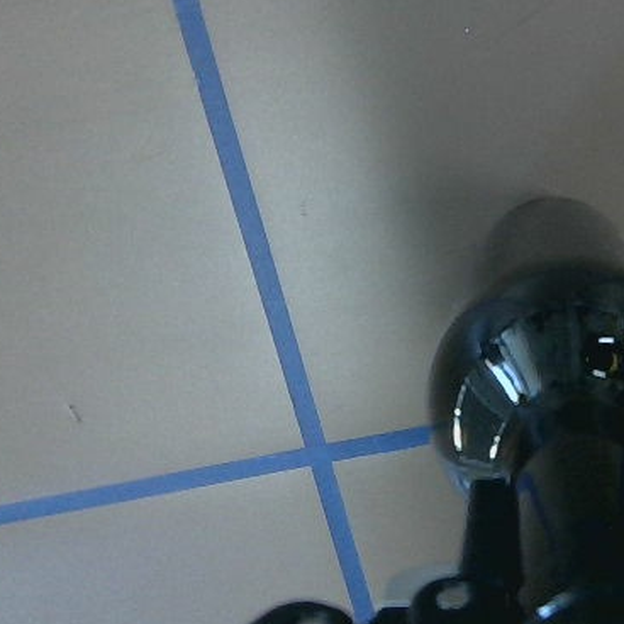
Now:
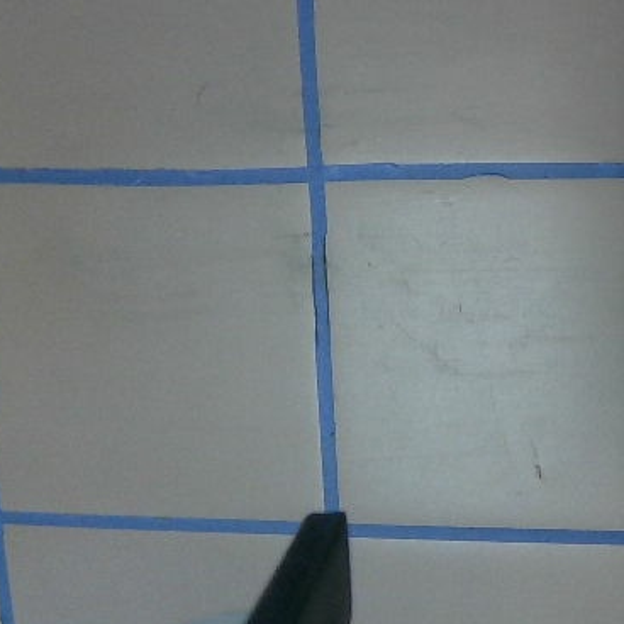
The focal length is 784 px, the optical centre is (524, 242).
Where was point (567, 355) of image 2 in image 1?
[54, 244]
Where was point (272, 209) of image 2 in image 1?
out of view
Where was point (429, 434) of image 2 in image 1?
out of view
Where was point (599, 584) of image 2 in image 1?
[211, 535]
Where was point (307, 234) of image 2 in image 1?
out of view
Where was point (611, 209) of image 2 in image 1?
[39, 11]
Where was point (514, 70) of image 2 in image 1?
out of view
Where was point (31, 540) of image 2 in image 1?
out of view
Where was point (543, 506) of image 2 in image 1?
[99, 454]
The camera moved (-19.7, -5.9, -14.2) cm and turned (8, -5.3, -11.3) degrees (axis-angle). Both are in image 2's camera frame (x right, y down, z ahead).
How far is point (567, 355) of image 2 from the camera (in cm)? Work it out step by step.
In image 1: (54, 244)
Lens distortion: small
Without the rotation = (54, 244) rotated by (-8, 5.3, 11.3) degrees = (144, 269)
Disparity in x = 144 - 567 = -423 px
Pixels from centre = 144 - 524 = -380 px
Depth = (focal length * move right - pixels from centre * move ahead) / disparity = (784 * (-19.7) - (-380) * (-14.2)) / (-423) = (-15444.8 - 5396) / (-423) = -20840.8 / (-423) = 49.3 cm
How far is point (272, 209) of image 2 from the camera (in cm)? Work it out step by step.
In image 1: out of view, so can't triangulate
Estimated depth ≈ 49.2 cm
